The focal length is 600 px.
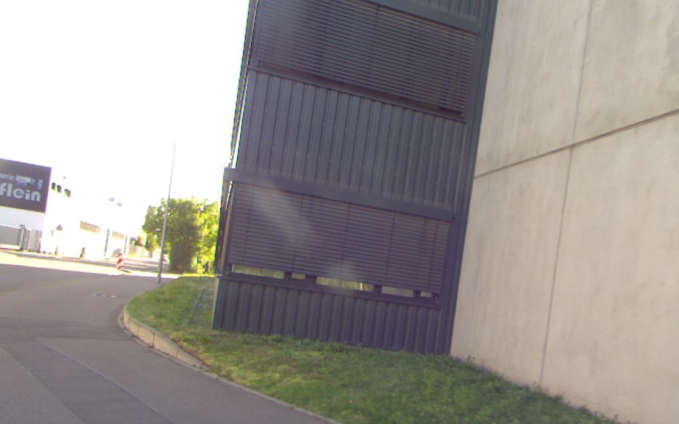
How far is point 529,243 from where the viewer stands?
29.6ft

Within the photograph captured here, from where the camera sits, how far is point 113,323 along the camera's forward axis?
12.2 meters

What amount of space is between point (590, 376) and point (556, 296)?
1.35 m

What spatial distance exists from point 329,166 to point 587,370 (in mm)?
5897

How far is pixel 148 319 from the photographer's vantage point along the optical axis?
11.0m

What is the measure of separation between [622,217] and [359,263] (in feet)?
17.0

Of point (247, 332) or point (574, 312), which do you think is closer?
point (574, 312)

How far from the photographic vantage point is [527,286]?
8.85 metres

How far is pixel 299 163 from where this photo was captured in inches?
435

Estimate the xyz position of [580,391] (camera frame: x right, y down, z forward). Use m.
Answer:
(3.05, 2.17, 7.07)

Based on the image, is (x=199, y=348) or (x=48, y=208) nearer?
(x=199, y=348)

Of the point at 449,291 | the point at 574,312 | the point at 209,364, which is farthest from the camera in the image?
the point at 449,291

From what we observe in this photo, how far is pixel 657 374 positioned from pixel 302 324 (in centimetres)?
640

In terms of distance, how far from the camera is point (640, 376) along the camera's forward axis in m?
6.09

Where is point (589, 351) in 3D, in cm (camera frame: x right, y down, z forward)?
(314, 167, 705)

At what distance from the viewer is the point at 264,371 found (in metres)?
7.73

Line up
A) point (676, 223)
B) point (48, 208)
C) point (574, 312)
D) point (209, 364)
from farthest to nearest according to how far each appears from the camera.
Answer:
point (48, 208)
point (209, 364)
point (574, 312)
point (676, 223)

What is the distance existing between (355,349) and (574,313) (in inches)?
155

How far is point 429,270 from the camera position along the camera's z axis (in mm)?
11314

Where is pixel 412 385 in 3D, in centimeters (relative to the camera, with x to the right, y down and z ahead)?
(93, 213, 740)

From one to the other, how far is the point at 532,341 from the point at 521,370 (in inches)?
19.4

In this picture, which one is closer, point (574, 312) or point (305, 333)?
point (574, 312)

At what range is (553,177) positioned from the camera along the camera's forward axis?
8.66m
